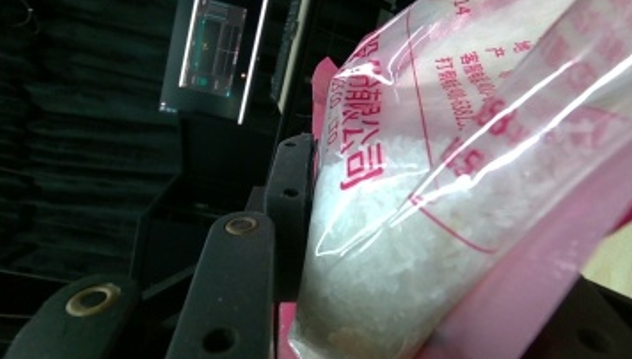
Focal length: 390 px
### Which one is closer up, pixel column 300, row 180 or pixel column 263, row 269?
pixel column 263, row 269

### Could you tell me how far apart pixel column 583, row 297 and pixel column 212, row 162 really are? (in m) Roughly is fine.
2.09

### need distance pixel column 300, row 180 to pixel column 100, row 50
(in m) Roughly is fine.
2.55

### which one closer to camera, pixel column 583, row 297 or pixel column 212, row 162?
pixel column 583, row 297

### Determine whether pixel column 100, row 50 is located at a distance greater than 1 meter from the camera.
yep

